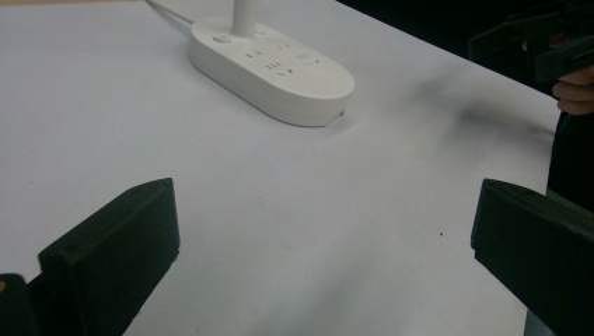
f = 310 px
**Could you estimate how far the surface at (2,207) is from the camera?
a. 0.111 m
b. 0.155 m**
b

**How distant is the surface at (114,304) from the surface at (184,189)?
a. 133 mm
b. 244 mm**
a

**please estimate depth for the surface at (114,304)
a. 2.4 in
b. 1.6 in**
a

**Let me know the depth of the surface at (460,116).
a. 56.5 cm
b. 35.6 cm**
b

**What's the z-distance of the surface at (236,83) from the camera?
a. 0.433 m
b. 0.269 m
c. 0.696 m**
b

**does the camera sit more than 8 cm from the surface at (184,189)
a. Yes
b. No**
a

